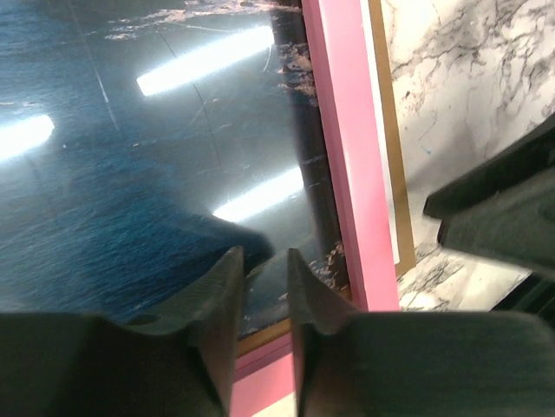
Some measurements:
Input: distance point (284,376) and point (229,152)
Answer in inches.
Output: About 4 in.
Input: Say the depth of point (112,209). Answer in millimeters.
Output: Depth: 127 mm.
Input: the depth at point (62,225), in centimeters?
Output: 12 cm.
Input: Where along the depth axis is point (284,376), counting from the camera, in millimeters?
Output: About 157 mm from the camera.
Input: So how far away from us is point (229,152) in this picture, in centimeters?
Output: 14 cm from the camera.
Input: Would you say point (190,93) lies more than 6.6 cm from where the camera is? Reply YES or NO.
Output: YES
